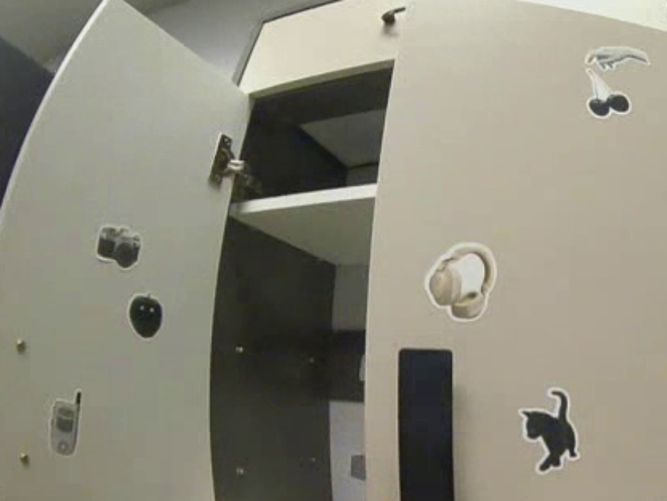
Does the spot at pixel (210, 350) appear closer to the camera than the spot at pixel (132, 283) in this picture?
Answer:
no
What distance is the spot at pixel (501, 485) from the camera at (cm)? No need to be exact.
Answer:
approx. 31 centimeters
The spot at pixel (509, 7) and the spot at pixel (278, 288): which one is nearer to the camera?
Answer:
the spot at pixel (509, 7)
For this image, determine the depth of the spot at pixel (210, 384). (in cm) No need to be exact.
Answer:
approx. 55 centimeters
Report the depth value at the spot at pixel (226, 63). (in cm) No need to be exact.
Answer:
approx. 211 centimeters
